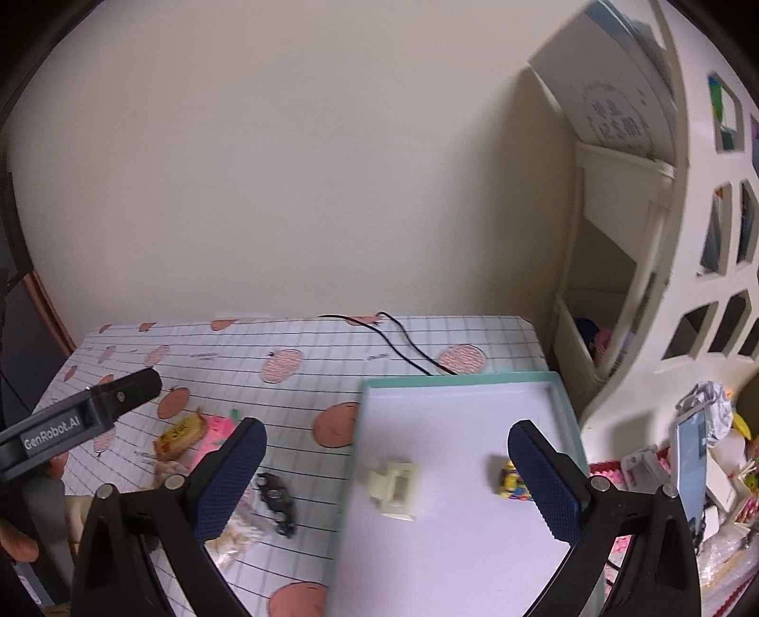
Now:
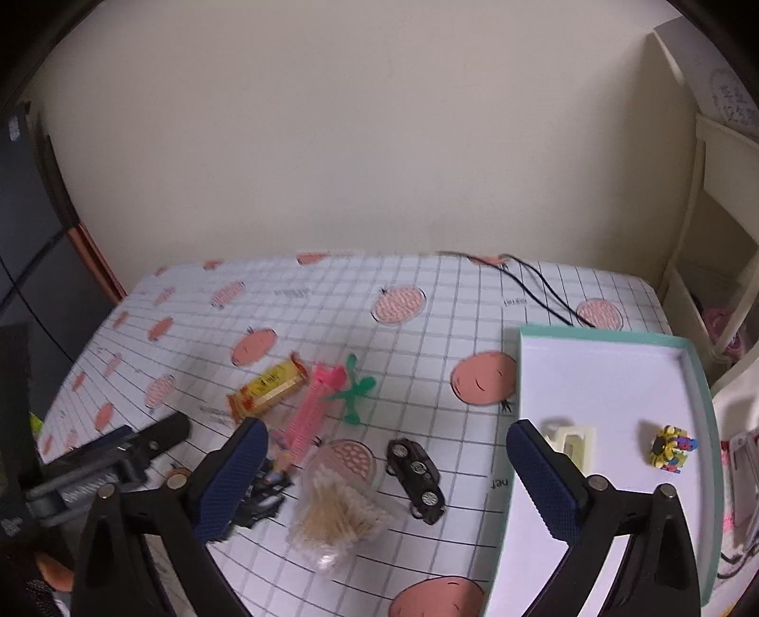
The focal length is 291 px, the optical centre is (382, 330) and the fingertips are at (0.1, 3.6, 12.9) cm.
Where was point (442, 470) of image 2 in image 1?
[299, 498]
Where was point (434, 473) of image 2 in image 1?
[287, 499]
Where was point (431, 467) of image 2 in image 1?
[285, 494]
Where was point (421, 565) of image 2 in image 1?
[287, 572]
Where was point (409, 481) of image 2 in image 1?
[270, 504]
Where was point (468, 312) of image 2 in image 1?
[335, 369]
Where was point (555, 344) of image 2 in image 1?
[403, 392]
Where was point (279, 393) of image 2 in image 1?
[188, 440]
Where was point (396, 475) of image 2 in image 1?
[264, 500]
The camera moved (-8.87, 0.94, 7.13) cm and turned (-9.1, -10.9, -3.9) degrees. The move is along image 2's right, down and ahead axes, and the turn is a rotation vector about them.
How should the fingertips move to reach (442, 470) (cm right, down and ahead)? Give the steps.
In image 1: (299, 498)
Lens distortion: too large to triangulate
Depth by eye ≈ 20.9 cm
Right of the camera ≈ 4.8 cm
Down from the camera ≈ 11.1 cm
Offset = (right, down, depth) - fingertips = (4.8, 11.1, 20.9) - (0.1, 3.6, 12.9) = (4.7, 7.5, 8.0) cm
If I closed now, would that point be between the fingertips? no
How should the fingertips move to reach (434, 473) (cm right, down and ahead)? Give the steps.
In image 1: (287, 499)
Lens distortion: too large to triangulate
Depth by eye ≈ 19.0 cm
Right of the camera ≈ 3.8 cm
Down from the camera ≈ 10.3 cm
Offset = (right, down, depth) - fingertips = (3.8, 10.3, 19.0) - (0.1, 3.6, 12.9) = (3.7, 6.7, 6.1) cm
If I closed now, would that point be between the fingertips? no
